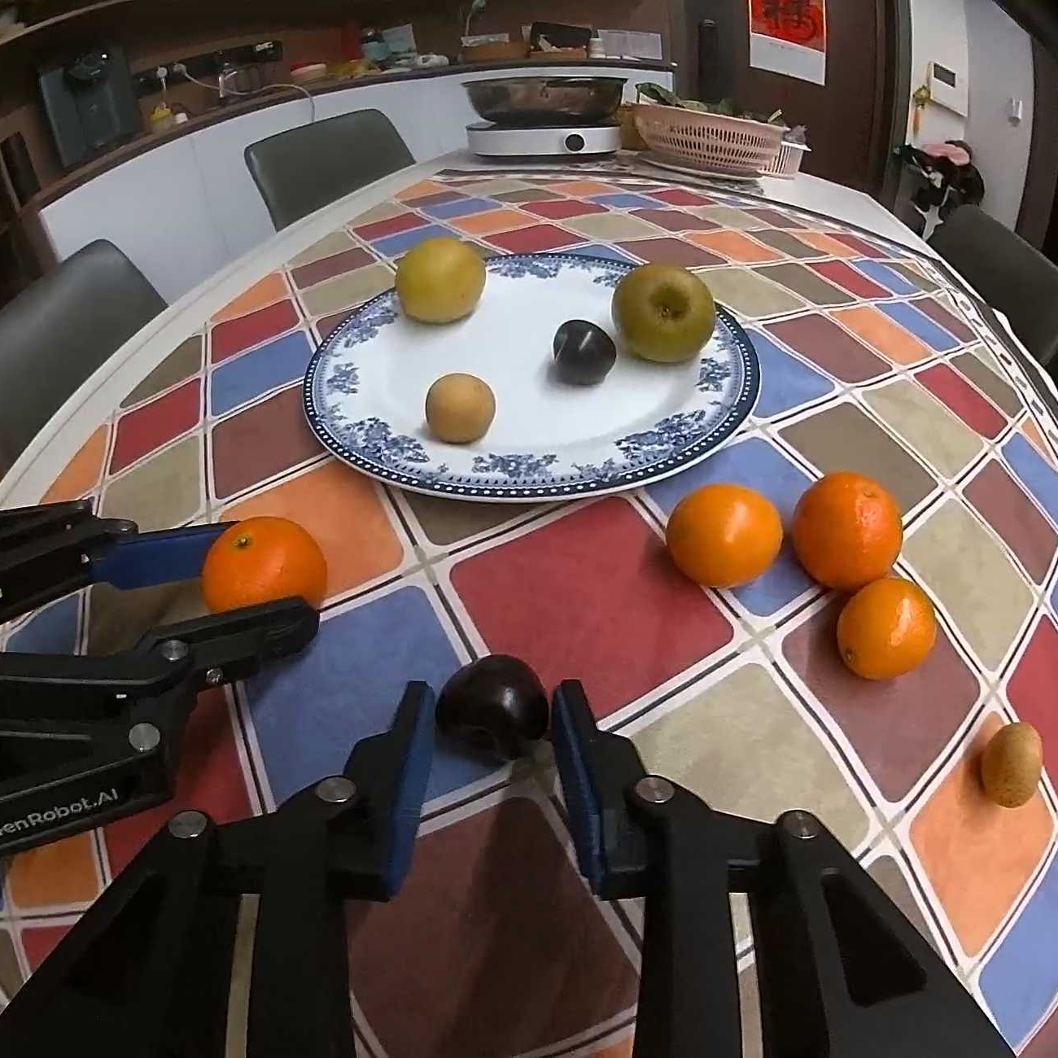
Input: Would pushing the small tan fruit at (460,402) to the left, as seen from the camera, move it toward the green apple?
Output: no
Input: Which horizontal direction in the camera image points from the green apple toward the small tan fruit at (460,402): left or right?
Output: left
